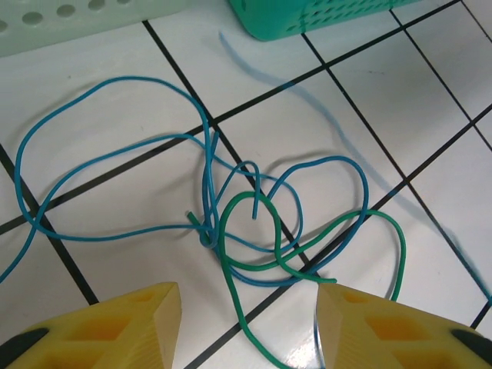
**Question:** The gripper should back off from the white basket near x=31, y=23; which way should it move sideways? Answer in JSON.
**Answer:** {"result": "right"}

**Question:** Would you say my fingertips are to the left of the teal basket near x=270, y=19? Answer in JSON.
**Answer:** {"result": true}

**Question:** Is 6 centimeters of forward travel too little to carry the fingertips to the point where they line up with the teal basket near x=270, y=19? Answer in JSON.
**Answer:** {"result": true}

